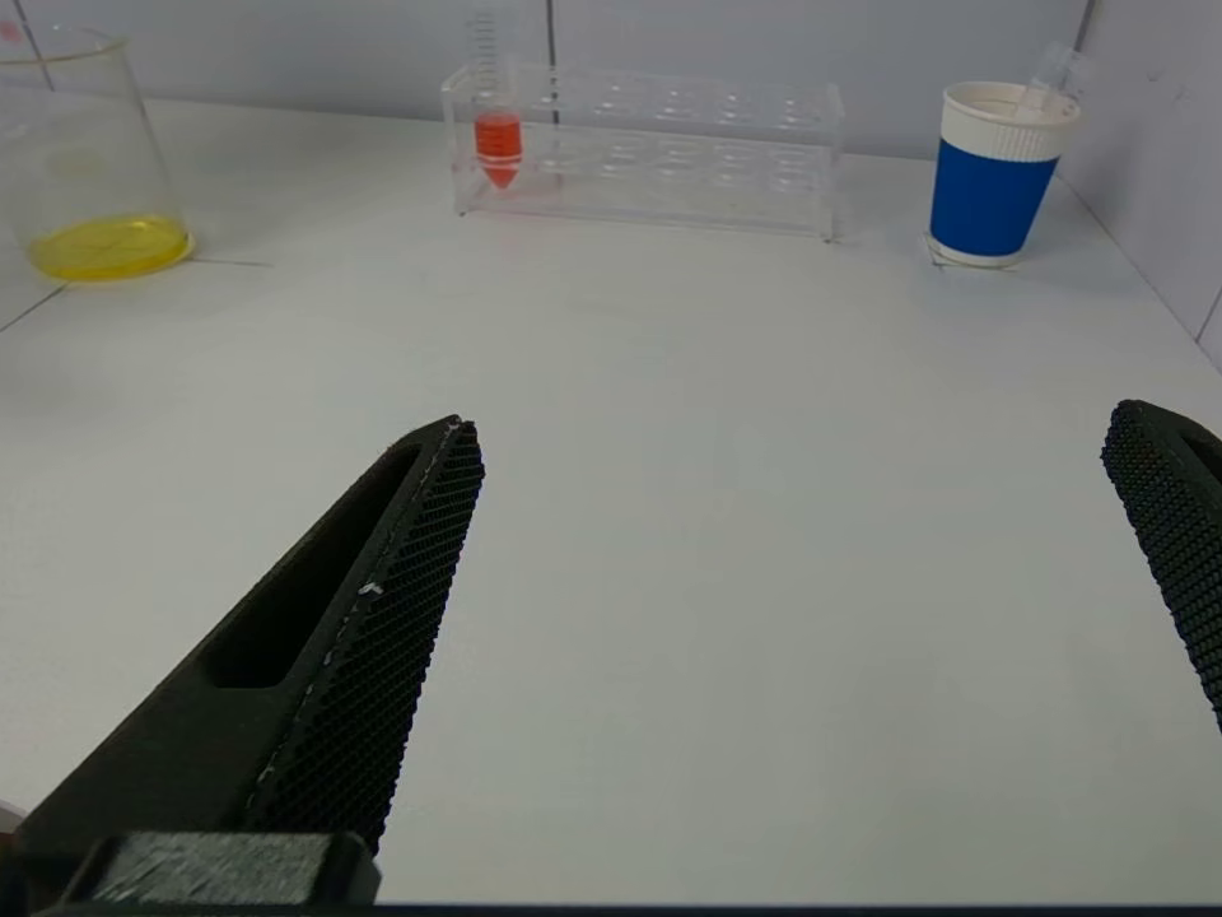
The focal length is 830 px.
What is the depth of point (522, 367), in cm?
38.6
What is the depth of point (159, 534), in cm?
28.8
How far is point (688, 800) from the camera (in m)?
0.226
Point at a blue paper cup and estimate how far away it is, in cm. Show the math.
Location: (997, 148)
Edge pixels: (993, 267), (1014, 84)
Span in the image = sqrt((1014 - 993)**2 + (267 - 84)**2) = 184 px
Real span ~ 11.0 cm
Depth = focal length * real span / span in the image = 830 * 11.0 / 184 = 49.6 cm
